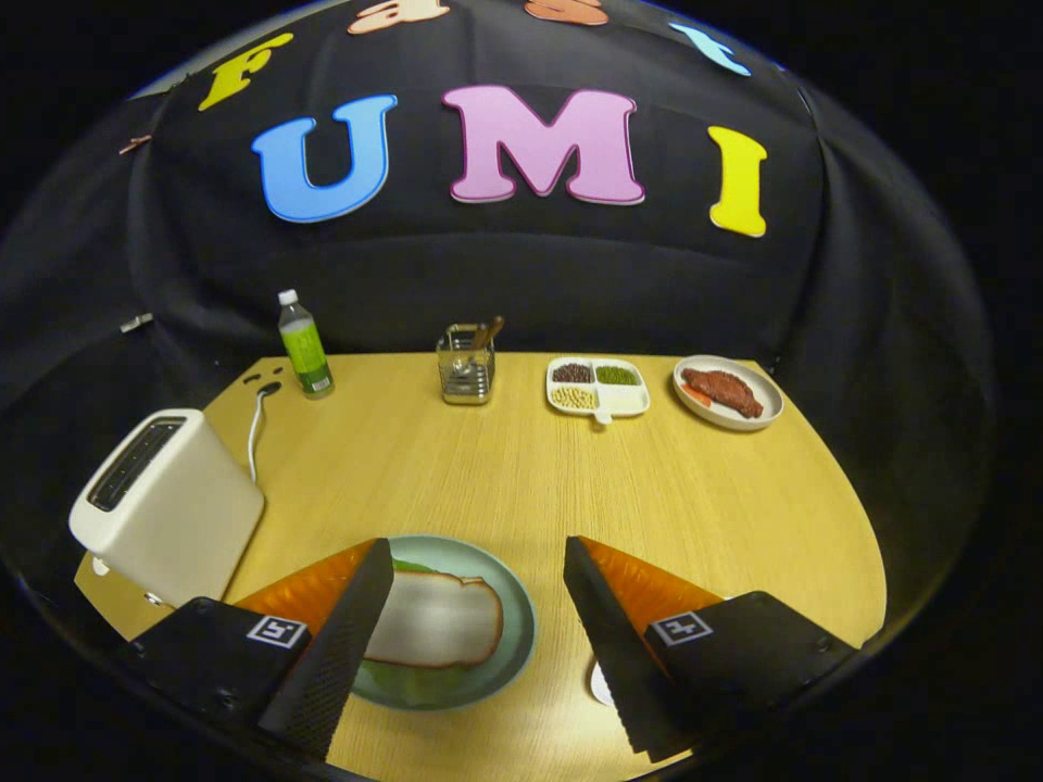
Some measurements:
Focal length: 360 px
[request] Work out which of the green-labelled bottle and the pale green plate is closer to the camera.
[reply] the pale green plate
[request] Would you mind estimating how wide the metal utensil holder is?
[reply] 3.2 in
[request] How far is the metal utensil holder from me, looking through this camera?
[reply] 20.0 in
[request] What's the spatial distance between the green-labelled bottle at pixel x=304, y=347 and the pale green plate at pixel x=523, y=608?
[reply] 21.0 in
